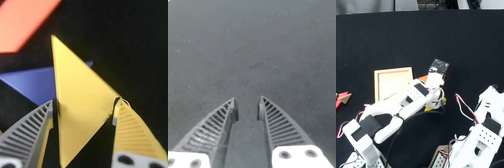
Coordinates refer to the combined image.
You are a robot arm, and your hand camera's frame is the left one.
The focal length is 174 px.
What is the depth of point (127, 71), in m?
0.139
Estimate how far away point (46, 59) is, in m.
0.131
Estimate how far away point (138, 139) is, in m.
0.089
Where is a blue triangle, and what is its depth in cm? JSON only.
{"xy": [32, 84], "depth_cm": 13.0}
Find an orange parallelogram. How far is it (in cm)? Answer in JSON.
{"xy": [13, 23], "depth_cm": 12.2}
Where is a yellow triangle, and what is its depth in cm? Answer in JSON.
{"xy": [76, 115], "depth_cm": 12.6}
